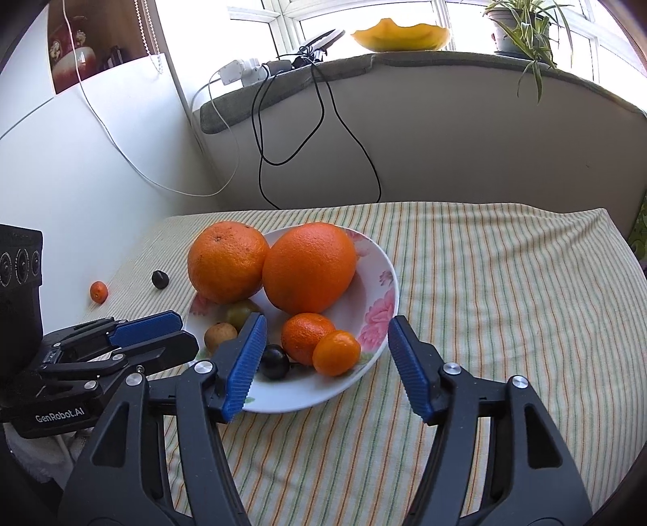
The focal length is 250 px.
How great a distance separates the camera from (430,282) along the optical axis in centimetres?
19.2

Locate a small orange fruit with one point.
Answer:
(99,291)

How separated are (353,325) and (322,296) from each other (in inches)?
1.18

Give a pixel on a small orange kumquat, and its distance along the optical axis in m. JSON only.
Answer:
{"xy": [337, 352], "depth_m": 0.125}

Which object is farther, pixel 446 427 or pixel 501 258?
pixel 501 258

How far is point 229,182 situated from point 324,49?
480mm

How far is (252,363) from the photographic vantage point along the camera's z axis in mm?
90

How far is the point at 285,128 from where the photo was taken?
1.430 feet

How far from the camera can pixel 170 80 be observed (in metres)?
0.40

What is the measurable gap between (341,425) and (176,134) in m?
0.63

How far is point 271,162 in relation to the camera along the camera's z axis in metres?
0.50

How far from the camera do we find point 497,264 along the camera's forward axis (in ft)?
0.60

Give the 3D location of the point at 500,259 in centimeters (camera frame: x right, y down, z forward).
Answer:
(15.8, 0.3, 18.4)

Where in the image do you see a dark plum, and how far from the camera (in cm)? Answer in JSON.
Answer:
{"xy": [275, 362], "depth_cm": 14.4}

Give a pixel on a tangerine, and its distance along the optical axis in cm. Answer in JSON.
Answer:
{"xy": [307, 338], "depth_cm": 14.1}

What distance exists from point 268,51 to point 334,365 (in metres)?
1.19

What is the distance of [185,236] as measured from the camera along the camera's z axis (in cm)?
36.8

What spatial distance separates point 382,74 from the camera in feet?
1.05

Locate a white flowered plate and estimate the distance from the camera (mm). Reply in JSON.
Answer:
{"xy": [380, 266], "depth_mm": 181}

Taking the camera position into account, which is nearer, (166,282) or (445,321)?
(445,321)

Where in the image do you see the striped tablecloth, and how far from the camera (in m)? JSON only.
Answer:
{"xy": [506, 303], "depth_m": 0.155}

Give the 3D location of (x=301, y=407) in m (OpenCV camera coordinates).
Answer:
(-0.012, 0.081, 0.114)

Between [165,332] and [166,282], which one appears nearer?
[165,332]
